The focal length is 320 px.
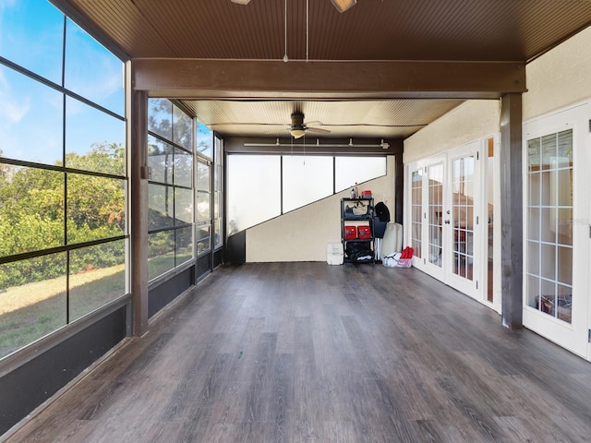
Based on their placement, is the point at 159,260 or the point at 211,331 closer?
the point at 211,331

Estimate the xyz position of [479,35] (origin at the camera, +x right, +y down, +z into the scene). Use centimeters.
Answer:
(156, -157, 268)

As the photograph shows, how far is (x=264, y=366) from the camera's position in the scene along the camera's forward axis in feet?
8.11

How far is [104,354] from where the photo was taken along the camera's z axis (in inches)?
105

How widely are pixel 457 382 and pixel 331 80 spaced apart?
2.80 m

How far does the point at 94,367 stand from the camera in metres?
2.47

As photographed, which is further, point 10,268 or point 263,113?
point 263,113

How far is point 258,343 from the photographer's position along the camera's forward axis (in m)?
2.88

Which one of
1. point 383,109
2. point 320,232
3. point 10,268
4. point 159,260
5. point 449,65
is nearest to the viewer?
point 10,268

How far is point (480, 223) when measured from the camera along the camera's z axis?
4090mm

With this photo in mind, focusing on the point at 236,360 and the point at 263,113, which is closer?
the point at 236,360

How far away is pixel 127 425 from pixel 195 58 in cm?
304

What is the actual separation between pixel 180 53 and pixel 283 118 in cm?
250

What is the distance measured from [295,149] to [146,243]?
14.5 feet

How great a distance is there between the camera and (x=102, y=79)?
268 centimetres

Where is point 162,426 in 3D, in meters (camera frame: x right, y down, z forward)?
(-0.75, 1.17, 1.80)

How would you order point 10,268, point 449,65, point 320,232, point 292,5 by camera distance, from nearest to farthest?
1. point 10,268
2. point 292,5
3. point 449,65
4. point 320,232

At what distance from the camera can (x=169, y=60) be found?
122 inches

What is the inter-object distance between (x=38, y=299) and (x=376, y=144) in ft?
20.9

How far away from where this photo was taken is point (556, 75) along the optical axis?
9.27 feet

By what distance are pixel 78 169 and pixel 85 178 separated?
0.38 ft

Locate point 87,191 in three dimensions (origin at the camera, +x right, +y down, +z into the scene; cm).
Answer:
(-165, -24, 252)

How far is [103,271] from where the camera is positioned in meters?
2.73
